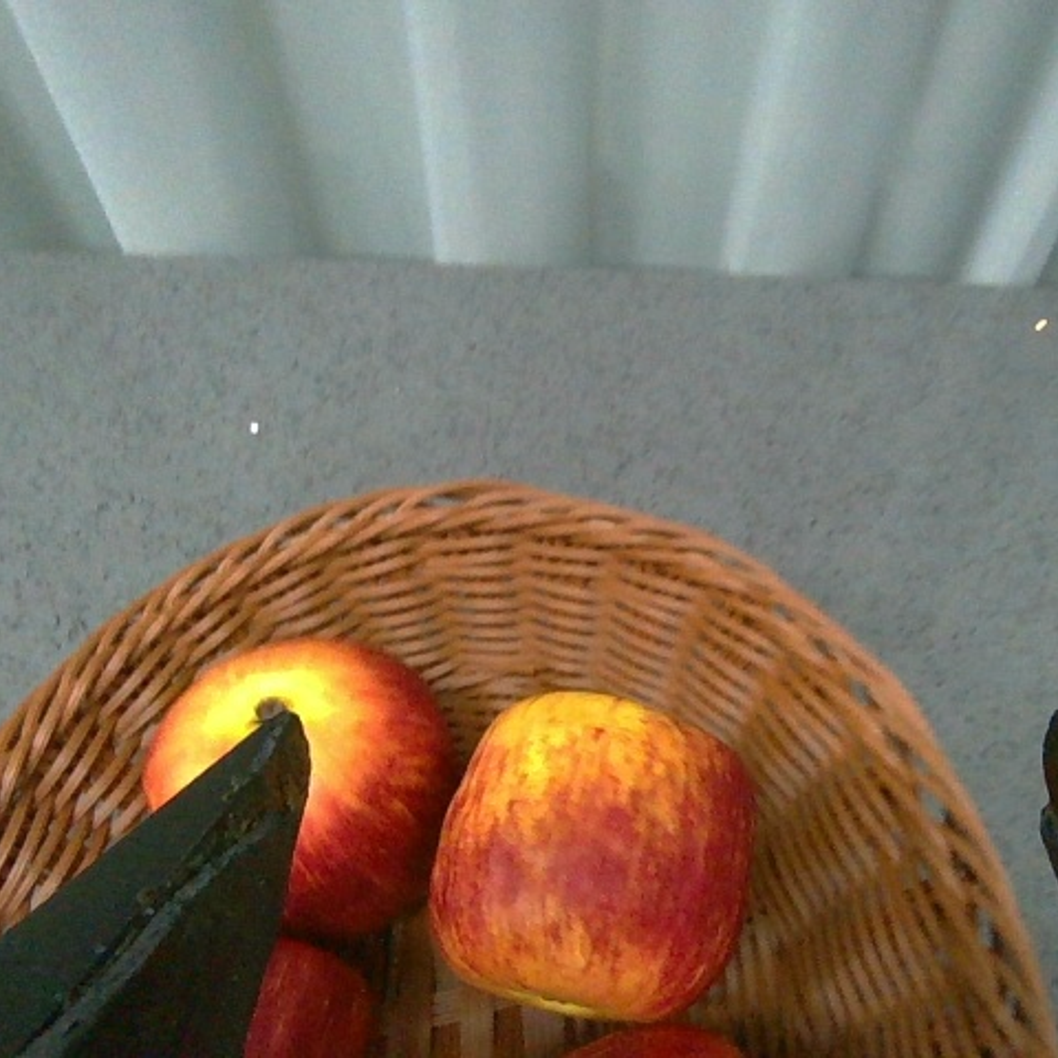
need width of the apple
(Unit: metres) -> ~0.067 metres.
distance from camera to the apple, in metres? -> ~0.175 metres.
